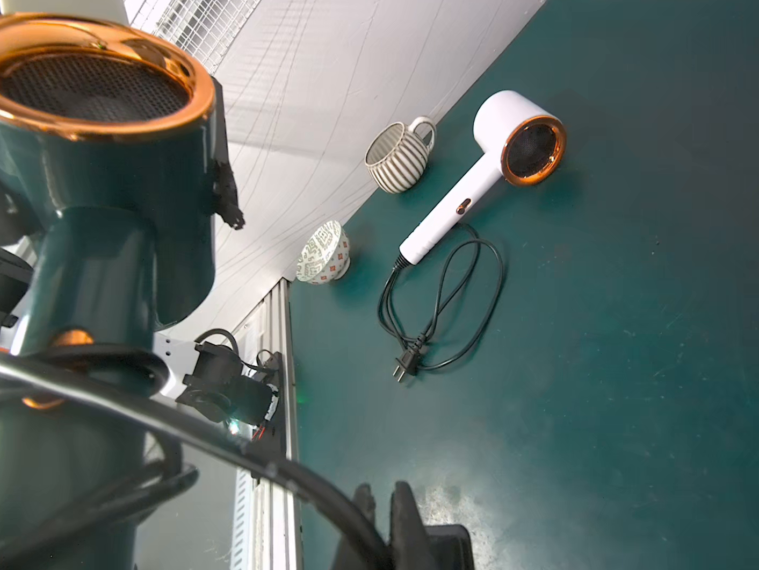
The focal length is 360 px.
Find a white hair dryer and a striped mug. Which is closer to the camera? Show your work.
White hair dryer: at (481, 170), depth ~ 46.7 cm
Striped mug: at (400, 155), depth ~ 60.3 cm
Comparison: 46.7 < 60.3
Answer: white hair dryer
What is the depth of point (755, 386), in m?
0.23
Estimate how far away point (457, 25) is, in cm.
64.1
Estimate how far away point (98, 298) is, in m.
0.11
